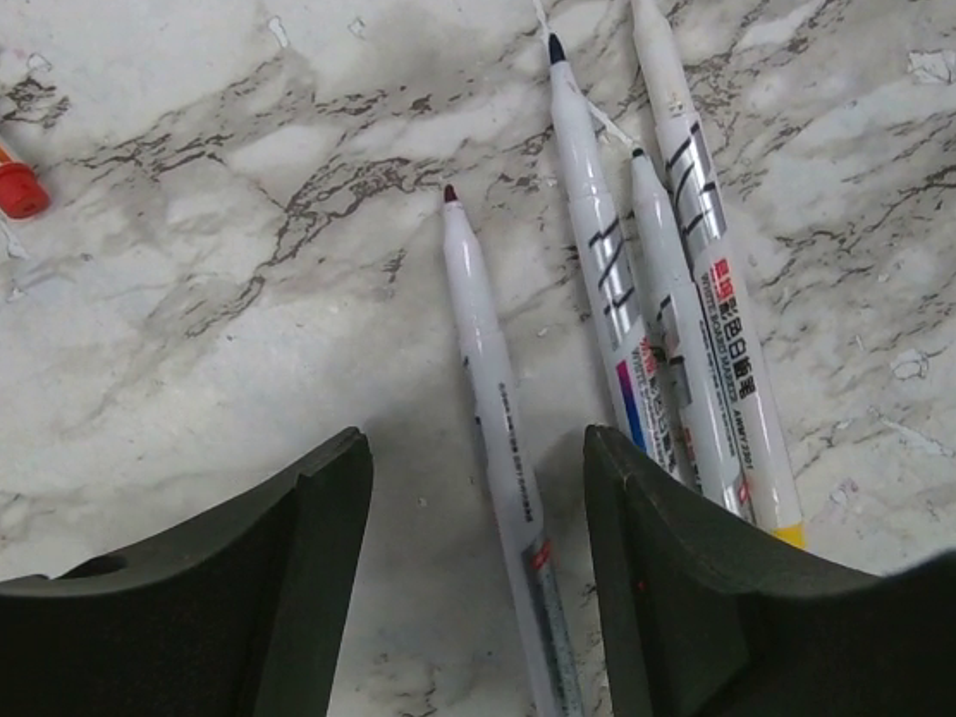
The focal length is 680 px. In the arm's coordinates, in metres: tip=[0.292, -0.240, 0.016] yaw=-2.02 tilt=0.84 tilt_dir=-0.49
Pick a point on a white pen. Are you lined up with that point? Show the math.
White pen: pixel (514, 496)
Going straight down, the gripper lands at: (475, 439)
Offset right in the image ~ 0.010 m
Offset up in the image ~ -0.013 m
Image right, in the arm's axes = (cos(yaw), sin(yaw)) = (cos(-2.02), sin(-2.02)) = (-0.434, -0.901)
Image up, in the arm's axes = (-sin(yaw), cos(yaw)) = (0.901, -0.434)
Move = offset right * image right + offset up * image up = 0.010 * (-0.434, -0.901) + (-0.013) * (0.901, -0.434) = (-0.016, -0.003) m
Target = tip + move = (0.292, -0.240) + (-0.016, -0.003) = (0.276, -0.243) m
Length of the move = sqrt((-0.016)**2 + (-0.003)**2) = 0.016 m
Lined up (within 0.02 m)? 0.016 < 0.02, so yes
